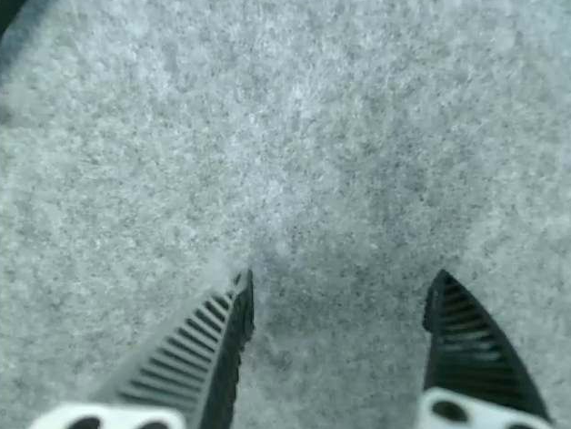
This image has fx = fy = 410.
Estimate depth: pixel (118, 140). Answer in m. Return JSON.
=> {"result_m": 0.130}
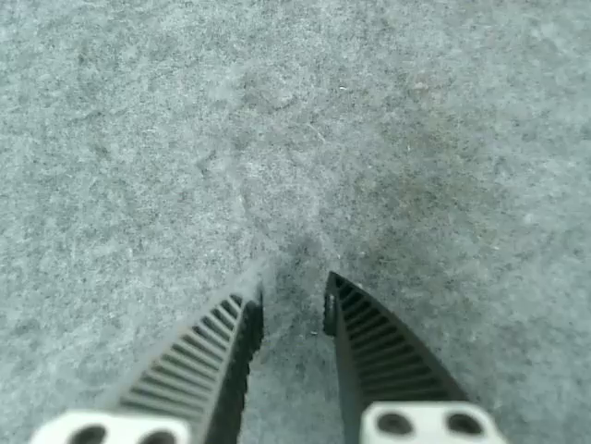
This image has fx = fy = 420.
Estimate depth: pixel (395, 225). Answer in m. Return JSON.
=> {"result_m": 0.166}
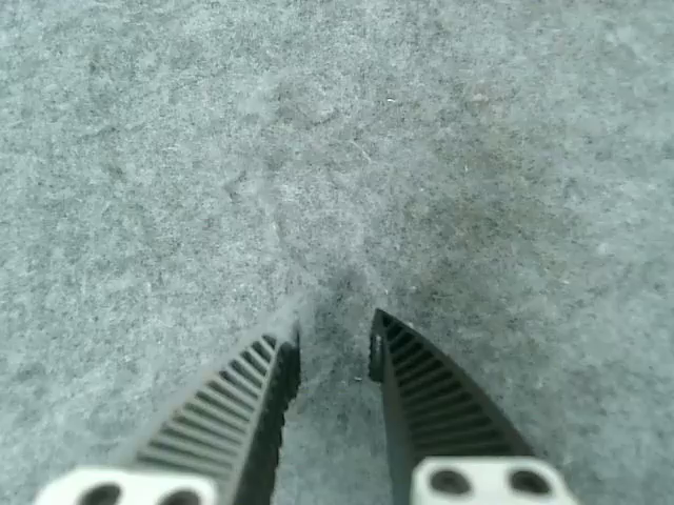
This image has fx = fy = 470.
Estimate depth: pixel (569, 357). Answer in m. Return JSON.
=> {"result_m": 0.156}
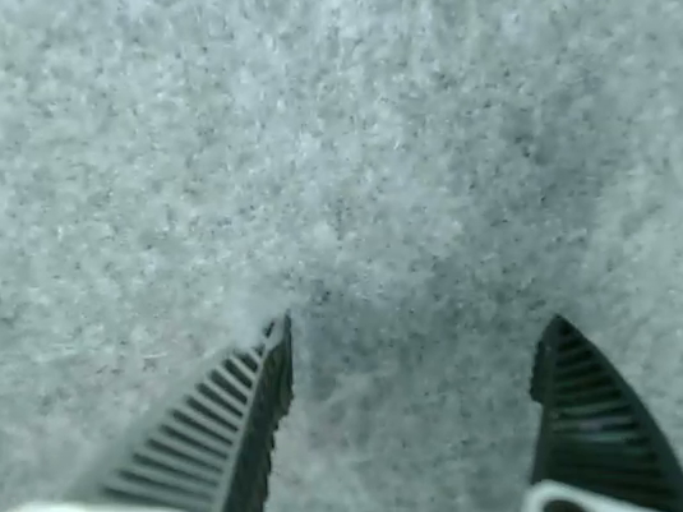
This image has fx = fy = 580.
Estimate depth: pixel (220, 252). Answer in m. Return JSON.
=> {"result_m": 0.143}
